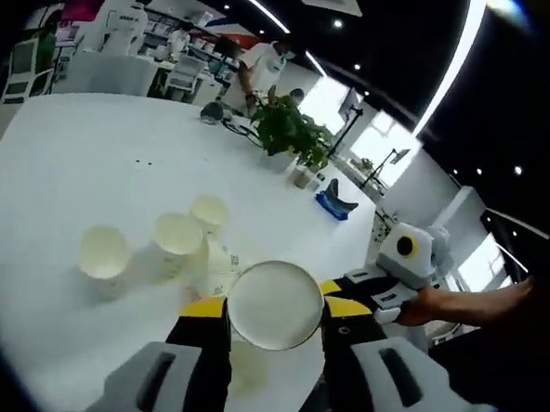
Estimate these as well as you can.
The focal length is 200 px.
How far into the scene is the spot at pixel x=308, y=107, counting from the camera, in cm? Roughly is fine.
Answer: 538
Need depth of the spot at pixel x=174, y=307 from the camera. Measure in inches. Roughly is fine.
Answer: 9
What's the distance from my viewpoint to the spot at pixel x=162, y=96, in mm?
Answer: 2216
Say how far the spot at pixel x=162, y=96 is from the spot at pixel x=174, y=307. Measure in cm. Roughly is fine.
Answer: 307
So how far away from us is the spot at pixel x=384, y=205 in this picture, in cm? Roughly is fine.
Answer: 481
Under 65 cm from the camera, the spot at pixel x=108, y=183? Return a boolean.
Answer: true
